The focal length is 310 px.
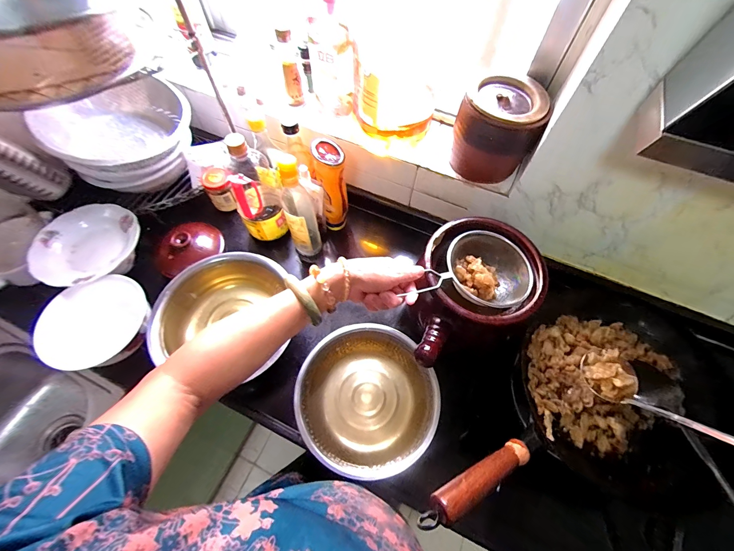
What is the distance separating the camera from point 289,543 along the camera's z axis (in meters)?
0.224

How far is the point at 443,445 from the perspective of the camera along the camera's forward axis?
2.302 ft

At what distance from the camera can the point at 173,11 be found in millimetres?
629

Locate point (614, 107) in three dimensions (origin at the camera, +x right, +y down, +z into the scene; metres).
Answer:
(0.335, -0.227, 0.425)

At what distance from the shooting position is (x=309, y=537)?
0.237 metres

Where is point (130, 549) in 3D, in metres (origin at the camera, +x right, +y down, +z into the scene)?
(-0.134, 0.156, 0.179)

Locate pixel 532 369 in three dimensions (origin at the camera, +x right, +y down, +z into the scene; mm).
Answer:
(292, 164, 553)

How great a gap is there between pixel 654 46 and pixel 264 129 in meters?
0.594

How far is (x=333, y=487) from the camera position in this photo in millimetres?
380

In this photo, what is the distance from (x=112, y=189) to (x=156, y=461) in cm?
75.3

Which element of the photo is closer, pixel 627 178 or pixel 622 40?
pixel 622 40

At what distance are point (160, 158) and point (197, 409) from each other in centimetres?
57.7

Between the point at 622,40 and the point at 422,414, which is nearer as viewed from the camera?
the point at 622,40

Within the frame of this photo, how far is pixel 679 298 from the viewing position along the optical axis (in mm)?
660

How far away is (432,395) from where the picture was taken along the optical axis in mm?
547

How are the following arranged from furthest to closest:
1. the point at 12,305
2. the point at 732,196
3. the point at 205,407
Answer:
the point at 12,305 > the point at 732,196 > the point at 205,407

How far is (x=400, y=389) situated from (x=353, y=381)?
9.3cm

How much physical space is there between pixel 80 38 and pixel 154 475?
842 millimetres

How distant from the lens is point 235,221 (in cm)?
79.7

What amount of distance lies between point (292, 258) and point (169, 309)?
0.903 ft

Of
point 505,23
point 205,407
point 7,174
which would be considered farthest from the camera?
point 7,174

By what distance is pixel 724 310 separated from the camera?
0.643 m

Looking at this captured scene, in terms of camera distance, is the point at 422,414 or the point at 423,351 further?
the point at 422,414
